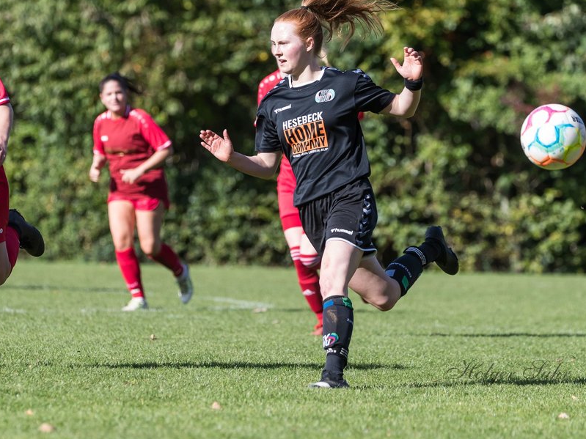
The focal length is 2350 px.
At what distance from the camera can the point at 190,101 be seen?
133 ft

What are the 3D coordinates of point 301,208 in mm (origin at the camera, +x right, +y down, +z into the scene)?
(47, -59, 12555)

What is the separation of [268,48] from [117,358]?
990 inches

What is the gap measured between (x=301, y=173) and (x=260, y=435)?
3701mm

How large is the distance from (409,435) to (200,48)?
98.7 ft

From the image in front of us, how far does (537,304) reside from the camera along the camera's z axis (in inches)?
991

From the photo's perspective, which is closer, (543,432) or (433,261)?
(543,432)

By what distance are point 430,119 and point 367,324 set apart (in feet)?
66.7

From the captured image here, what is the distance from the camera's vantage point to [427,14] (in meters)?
37.8

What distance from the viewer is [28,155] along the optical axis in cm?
4236

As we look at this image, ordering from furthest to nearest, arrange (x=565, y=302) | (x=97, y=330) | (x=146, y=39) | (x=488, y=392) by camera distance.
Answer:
(x=146, y=39), (x=565, y=302), (x=97, y=330), (x=488, y=392)

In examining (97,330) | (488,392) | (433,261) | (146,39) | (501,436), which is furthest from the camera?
(146,39)

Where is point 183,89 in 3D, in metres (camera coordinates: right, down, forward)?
(-1.82, -2.16, 39.17)

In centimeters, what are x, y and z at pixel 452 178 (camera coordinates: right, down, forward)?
(270, -70, 3987)

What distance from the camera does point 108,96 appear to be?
21.4 metres

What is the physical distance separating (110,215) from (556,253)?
18997 millimetres

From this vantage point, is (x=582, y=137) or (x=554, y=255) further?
(x=554, y=255)

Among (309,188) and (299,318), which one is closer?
(309,188)

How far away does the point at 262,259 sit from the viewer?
4119 centimetres

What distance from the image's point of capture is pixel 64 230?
4144 cm

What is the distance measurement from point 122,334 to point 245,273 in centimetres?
1907

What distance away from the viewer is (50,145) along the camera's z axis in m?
41.7

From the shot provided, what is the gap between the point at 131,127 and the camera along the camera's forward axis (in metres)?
21.7
